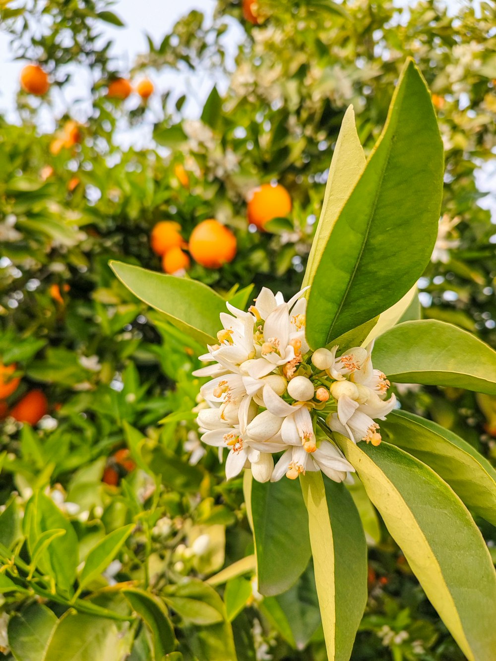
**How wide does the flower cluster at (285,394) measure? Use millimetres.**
It's about 72 millimetres across.

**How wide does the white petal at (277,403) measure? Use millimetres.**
It's about 6 millimetres across.

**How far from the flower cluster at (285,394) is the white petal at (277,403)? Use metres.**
Roughly 0.021 metres.

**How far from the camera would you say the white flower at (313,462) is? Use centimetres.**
The white flower at (313,462) sits about 21.5 centimetres away.

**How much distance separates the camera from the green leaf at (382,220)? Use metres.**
Roughly 0.194 metres.

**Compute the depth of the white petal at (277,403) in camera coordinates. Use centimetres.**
20.4 centimetres or so.

